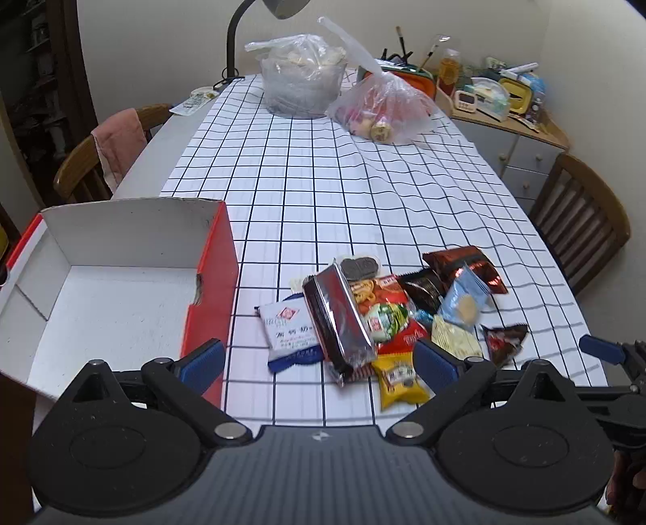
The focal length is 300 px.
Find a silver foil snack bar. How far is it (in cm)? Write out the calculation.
Position in the image: (342, 332)
Edge pixels: (316, 332), (359, 314)
Size in the image = sqrt((359 - 316)^2 + (332 - 314)^2) = 47 px
Physical size: about 4.6 cm
Depth = focal length * physical size / size in the image = 300 * 4.6 / 47 = 29.4 cm
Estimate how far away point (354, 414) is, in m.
0.26
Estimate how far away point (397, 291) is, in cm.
32.2
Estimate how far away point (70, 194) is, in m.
0.52
